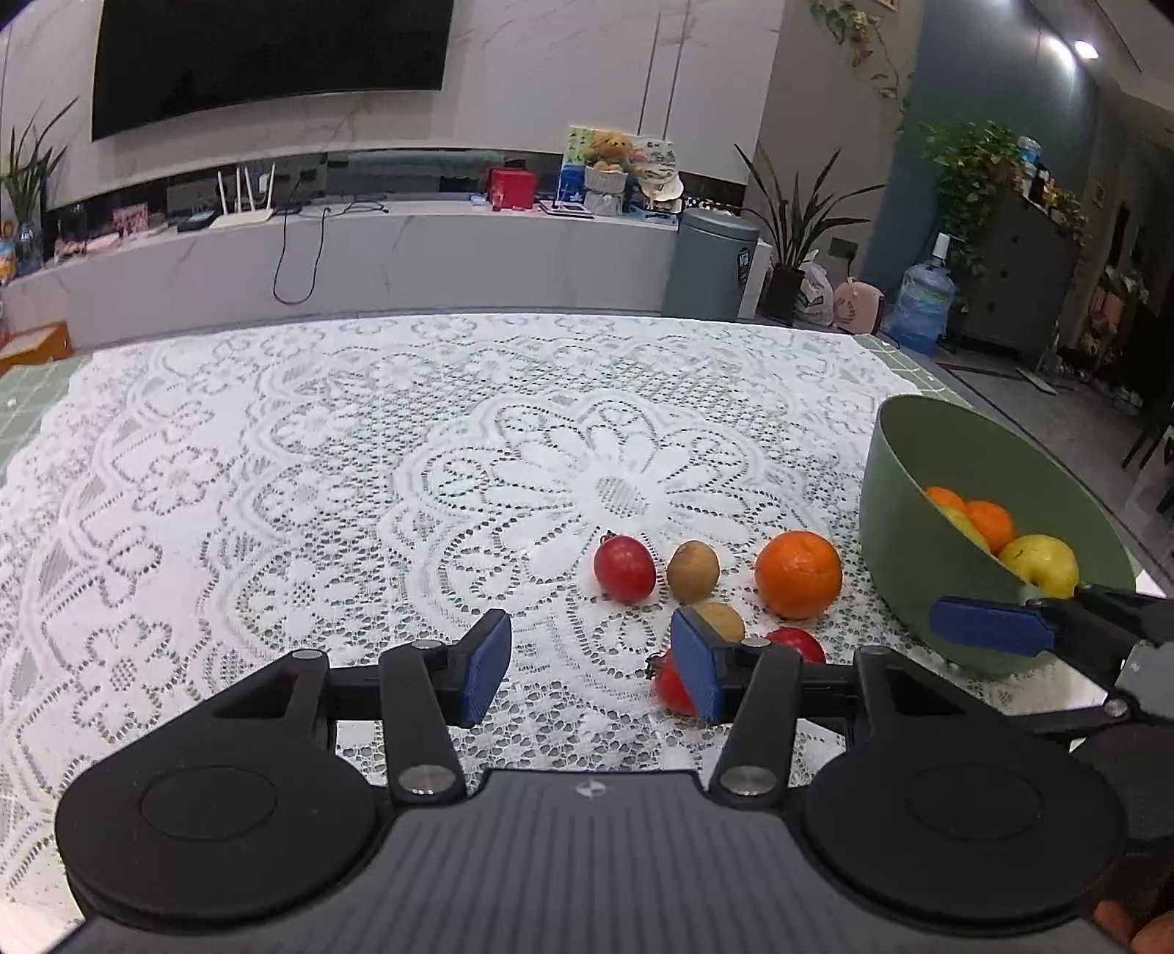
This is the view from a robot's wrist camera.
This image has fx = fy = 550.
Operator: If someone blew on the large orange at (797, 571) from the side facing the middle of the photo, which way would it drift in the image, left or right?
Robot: right
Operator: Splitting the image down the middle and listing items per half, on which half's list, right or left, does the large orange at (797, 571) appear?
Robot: right
